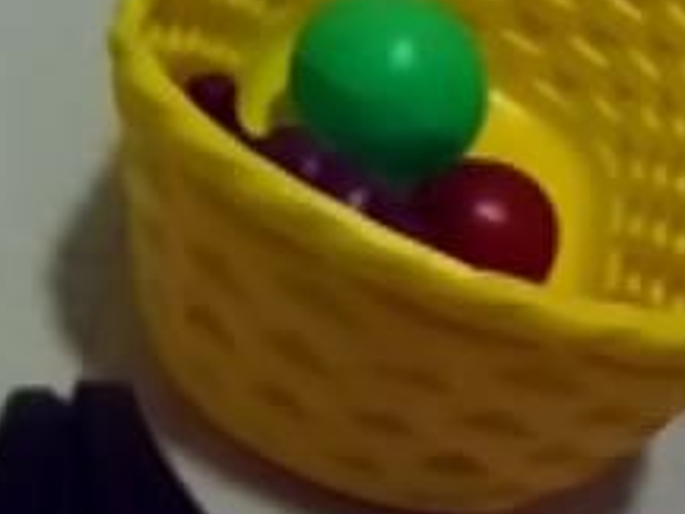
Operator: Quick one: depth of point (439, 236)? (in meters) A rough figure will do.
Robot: Close to 0.35 m.
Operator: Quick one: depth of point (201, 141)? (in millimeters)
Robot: Close to 245 mm.
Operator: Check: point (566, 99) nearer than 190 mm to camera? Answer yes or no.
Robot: no
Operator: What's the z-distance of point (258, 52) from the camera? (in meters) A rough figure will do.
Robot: About 0.38 m from the camera.
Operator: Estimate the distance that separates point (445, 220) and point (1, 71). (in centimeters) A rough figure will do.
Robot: Just about 15 cm.
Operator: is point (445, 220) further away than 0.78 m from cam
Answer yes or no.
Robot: no
